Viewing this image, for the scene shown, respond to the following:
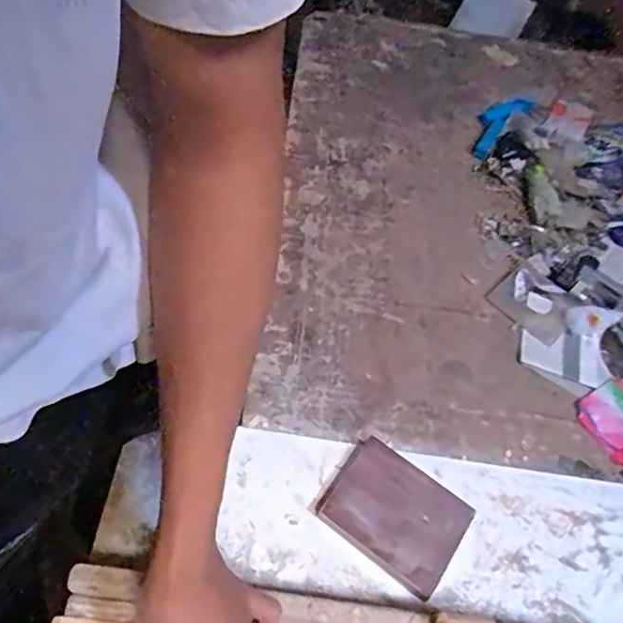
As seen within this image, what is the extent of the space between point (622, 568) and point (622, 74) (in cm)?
79.9

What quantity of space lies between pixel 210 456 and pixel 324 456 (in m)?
0.241

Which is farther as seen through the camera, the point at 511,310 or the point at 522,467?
the point at 511,310

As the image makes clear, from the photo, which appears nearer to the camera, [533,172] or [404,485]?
[404,485]

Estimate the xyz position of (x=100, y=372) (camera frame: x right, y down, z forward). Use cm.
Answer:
(-13.7, 3.9, 36.4)

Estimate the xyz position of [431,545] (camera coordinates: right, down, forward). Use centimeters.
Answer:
(10.1, 19.7, 49.8)

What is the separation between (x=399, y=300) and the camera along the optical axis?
685 millimetres

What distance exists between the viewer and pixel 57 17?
0.559 feet

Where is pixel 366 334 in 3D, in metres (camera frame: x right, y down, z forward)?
(0.061, 0.026, 0.652)

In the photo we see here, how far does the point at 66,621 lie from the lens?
43.0cm

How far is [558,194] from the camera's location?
2.567 feet

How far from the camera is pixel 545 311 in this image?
2.245 ft

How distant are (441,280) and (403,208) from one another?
0.131m

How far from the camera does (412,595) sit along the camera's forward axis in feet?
1.605

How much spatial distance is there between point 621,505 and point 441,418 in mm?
179

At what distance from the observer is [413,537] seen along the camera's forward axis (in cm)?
50.2

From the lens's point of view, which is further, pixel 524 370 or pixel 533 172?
pixel 533 172

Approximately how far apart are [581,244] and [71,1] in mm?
719

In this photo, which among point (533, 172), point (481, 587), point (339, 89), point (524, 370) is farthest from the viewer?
point (339, 89)

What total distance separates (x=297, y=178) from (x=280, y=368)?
0.285 metres

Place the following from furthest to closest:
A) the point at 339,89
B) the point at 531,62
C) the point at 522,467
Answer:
1. the point at 531,62
2. the point at 339,89
3. the point at 522,467

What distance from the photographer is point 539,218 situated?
0.767 m

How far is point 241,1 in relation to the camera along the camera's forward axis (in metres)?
0.204
